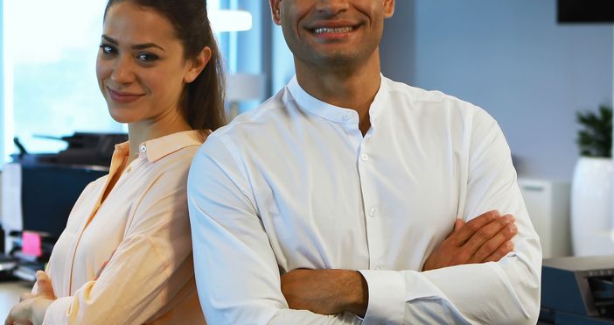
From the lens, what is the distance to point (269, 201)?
1.67m

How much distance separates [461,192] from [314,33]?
0.37 metres

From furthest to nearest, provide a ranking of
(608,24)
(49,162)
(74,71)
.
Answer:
1. (74,71)
2. (608,24)
3. (49,162)

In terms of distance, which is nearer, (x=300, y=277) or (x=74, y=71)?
(x=300, y=277)

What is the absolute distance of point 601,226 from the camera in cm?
918

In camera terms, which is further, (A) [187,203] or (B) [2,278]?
(B) [2,278]

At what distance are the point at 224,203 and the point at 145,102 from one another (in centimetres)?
35

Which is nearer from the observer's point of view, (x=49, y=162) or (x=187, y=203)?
(x=187, y=203)

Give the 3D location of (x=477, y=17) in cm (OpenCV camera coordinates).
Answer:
(185, -157, 1099)

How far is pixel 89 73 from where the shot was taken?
38.3 ft

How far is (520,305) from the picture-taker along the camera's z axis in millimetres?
1637

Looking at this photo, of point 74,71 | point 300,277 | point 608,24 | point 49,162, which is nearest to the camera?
point 300,277

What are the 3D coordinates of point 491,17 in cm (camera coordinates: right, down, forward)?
(197, -154, 1087)

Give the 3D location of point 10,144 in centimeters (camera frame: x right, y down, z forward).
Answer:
(-325, -19, 1104)

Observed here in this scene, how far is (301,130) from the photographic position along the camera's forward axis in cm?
173

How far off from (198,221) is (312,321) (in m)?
0.25

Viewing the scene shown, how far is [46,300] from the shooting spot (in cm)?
191

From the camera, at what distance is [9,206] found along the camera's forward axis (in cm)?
443

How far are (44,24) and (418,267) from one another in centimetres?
1021

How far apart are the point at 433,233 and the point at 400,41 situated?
10077mm

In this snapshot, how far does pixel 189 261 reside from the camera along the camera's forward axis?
1.81 m

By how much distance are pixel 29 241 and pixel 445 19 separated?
25.5 ft

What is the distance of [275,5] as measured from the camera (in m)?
1.77
